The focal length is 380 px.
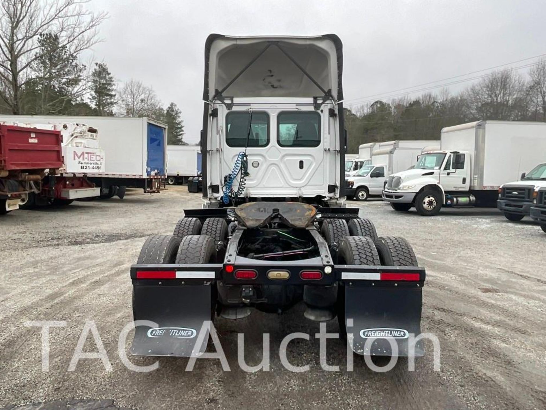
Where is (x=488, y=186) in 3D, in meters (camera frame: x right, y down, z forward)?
(7.89, -0.68, 14.02)

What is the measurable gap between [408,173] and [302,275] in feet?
41.2

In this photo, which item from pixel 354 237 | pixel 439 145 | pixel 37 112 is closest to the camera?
pixel 354 237

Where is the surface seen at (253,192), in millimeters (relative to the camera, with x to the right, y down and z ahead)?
(-273, -177, 5402)

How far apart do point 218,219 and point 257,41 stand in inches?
96.6

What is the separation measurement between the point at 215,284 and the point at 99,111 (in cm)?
4531

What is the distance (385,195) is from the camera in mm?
14819

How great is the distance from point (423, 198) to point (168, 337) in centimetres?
1275

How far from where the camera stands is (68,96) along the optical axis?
25.8m

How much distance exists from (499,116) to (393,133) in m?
12.3

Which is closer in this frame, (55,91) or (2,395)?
(2,395)

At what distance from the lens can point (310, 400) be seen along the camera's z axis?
105 inches

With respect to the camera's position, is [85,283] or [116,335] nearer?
[116,335]

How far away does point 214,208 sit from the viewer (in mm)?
5021

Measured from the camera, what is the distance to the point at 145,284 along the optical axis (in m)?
2.91

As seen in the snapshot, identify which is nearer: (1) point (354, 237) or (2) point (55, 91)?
(1) point (354, 237)

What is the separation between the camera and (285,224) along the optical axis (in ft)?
13.0

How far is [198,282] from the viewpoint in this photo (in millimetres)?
2905

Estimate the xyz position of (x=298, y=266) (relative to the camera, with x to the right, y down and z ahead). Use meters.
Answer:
(0.19, 0.46, 2.84)

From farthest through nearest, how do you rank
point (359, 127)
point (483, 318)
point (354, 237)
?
1. point (359, 127)
2. point (483, 318)
3. point (354, 237)

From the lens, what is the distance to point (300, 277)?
284cm

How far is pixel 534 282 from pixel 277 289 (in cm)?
467

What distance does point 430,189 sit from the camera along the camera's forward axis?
46.0 ft
